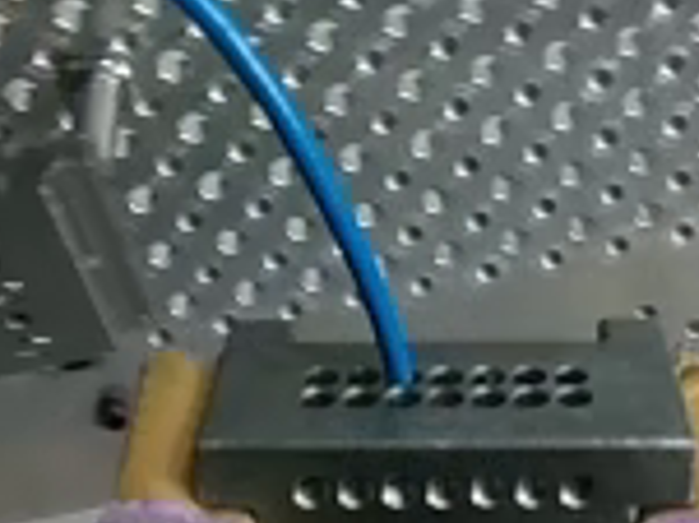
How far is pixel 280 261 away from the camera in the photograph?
0.41 metres

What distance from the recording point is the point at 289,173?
386 millimetres

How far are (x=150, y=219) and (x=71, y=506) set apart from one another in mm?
122

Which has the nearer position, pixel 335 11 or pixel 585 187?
pixel 335 11

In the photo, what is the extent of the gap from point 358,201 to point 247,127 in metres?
0.04

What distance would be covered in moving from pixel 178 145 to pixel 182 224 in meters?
0.03

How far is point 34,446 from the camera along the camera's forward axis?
0.44 meters

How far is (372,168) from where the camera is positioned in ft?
1.26

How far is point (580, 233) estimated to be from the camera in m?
0.41

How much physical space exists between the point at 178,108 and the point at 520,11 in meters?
0.09

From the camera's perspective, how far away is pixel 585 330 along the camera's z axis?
43.0cm

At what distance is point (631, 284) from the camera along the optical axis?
0.42 m

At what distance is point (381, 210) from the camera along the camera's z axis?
15.57 inches

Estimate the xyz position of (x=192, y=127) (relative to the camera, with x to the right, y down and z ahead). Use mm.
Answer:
(-42, -36, 375)

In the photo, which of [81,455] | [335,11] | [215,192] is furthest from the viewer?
[81,455]

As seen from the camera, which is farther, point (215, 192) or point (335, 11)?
point (215, 192)

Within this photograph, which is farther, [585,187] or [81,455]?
[81,455]

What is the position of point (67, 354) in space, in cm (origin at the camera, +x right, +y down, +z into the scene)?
(-5.3, 1.7, 26.7)

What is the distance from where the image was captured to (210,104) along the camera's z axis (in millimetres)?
368

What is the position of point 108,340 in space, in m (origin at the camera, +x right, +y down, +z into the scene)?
(-0.045, 0.015, 0.266)

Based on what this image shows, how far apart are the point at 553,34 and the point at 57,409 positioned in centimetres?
19.2

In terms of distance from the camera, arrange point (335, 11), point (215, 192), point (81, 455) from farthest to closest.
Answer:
point (81, 455), point (215, 192), point (335, 11)

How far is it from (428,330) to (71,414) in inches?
4.44
